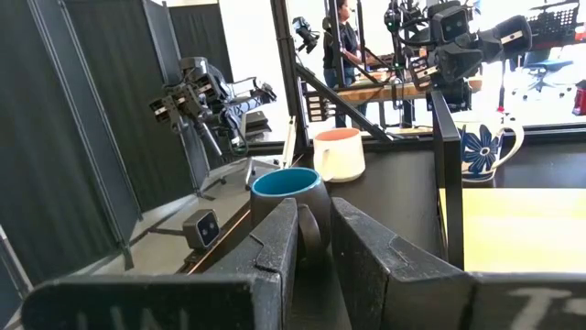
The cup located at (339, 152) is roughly 8.8 centimeters across.
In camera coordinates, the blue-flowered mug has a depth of 44.8 centimeters.
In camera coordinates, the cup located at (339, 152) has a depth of 51.6 centimeters.
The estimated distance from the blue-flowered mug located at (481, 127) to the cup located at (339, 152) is 21.9 centimeters.
